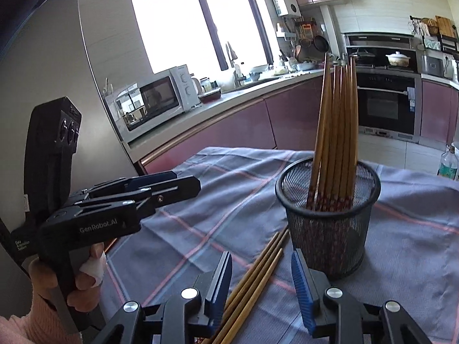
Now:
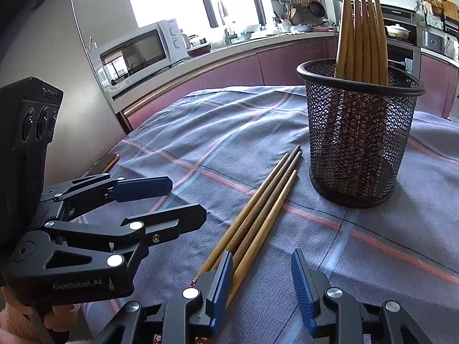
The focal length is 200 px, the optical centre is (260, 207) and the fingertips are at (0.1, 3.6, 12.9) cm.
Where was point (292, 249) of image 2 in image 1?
[273, 311]
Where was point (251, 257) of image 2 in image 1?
[244, 315]
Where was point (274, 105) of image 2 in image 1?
[274, 174]
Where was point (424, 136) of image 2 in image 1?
[402, 201]
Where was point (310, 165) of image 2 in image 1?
[293, 244]
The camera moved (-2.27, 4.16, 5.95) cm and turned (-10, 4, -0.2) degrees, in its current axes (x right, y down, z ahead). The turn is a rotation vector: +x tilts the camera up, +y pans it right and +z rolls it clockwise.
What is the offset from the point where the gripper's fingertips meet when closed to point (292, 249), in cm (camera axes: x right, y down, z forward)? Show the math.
Same point in image 1: (273, 311)
Lens distortion: large, but it has little effect on this depth
Corrected for the turn = (273, 311) rotated by (10, -4, 0.2) degrees = (258, 270)
Disparity in x = 258 - 292 = -34 px
Pixels from centre = 258 - 260 = -2 px
Depth = (focal length * move right - pixels from centre * move ahead) / disparity = (200 * (-2.27) - (-2) * 5.95) / (-34) = (-454 - (-11.9)) / (-34) = -442.1 / (-34) = 13.0 cm
Right of the camera = (x - centre x) * depth / focal length = (292 - 260) * 13.0 / 200 = 2.1 cm
Down from the camera = (y - centre y) * depth / focal length = (249 - 207) * 13.0 / 200 = 2.7 cm
From the fingertips = (right, down, depth) - fingertips = (2.1, 2.7, 13.0) - (0.1, 3.6, 12.9) = (2.0, -0.9, 0.1) cm
Between the fingers? maybe
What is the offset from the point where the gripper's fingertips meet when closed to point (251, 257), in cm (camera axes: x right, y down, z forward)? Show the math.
Same point in image 1: (244, 315)
Lens distortion: large, but it has little effect on this depth
Corrected for the turn = (244, 315) rotated by (10, -4, 0.2) degrees = (231, 274)
Disparity in x = 231 - 251 = -20 px
Pixels from centre = 231 - 260 = -29 px
Depth = (focal length * move right - pixels from centre * move ahead) / disparity = (200 * (-2.27) - (-29) * 5.95) / (-20) = (-454 - (-172.55)) / (-20) = -281.45 / (-20) = 14.1 cm
Right of the camera = (x - centre x) * depth / focal length = (251 - 260) * 14.1 / 200 = -0.6 cm
Down from the camera = (y - centre y) * depth / focal length = (257 - 207) * 14.1 / 200 = 3.5 cm
From the fingertips = (right, down, depth) - fingertips = (-0.6, 3.5, 14.1) - (0.1, 3.6, 12.9) = (-0.7, -0.1, 1.2) cm
Between the fingers? maybe
